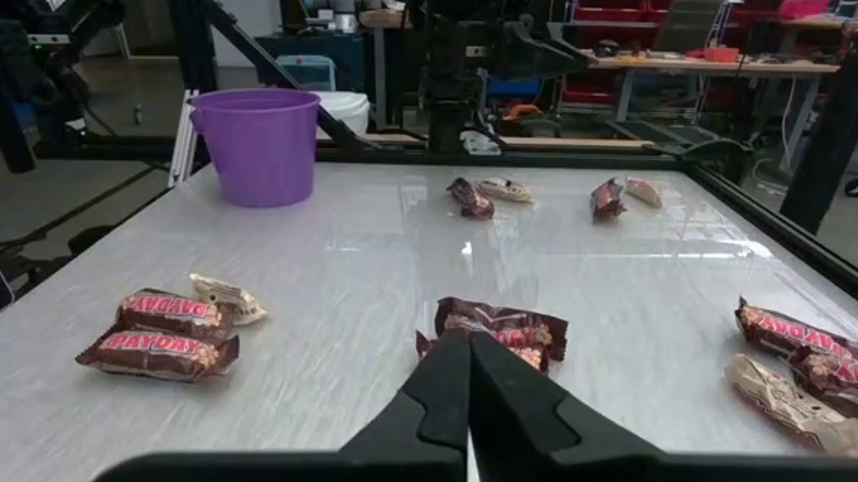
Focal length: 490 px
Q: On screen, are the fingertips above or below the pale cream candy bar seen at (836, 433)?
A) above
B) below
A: A)
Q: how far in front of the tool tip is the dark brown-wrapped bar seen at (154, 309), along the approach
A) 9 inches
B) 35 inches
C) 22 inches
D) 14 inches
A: A)
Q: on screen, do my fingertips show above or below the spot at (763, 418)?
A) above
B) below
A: A)
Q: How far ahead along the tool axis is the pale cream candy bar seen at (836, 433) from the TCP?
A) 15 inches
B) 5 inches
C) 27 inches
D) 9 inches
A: B)
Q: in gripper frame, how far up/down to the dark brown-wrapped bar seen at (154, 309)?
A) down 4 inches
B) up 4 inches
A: A)
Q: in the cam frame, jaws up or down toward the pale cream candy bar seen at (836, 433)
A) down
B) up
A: A)
